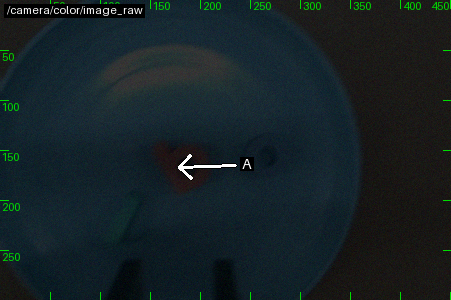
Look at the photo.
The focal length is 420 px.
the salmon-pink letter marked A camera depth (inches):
9.2
